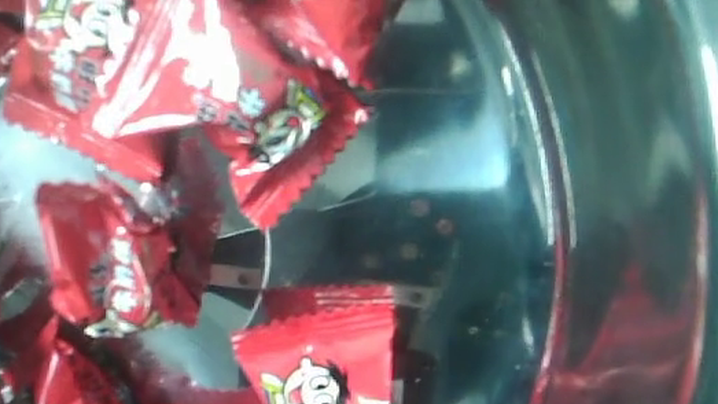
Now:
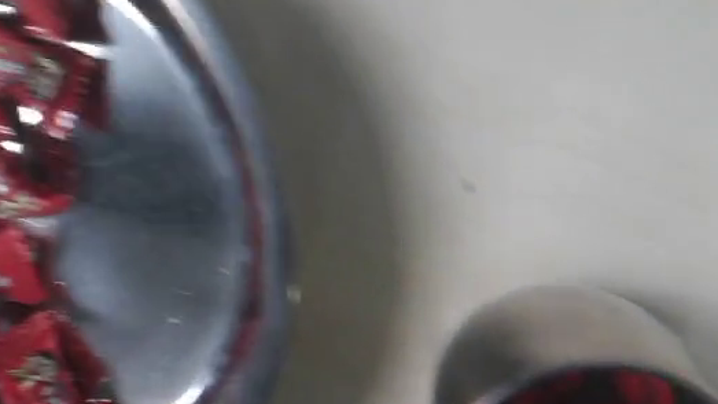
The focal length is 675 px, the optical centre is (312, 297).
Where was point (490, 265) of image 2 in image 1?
out of view
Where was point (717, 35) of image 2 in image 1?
out of view
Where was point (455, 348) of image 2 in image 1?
out of view
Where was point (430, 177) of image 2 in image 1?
out of view
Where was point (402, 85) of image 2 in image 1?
out of view
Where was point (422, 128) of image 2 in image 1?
out of view
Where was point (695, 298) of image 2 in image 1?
out of view
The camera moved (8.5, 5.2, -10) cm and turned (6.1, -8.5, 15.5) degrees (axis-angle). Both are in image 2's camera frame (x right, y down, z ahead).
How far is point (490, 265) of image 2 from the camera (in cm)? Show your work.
Same point in image 1: out of view, so can't triangulate
Depth ≈ 21.8 cm
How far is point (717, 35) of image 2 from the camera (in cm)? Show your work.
Same point in image 1: out of view, so can't triangulate
Depth ≈ 19.0 cm
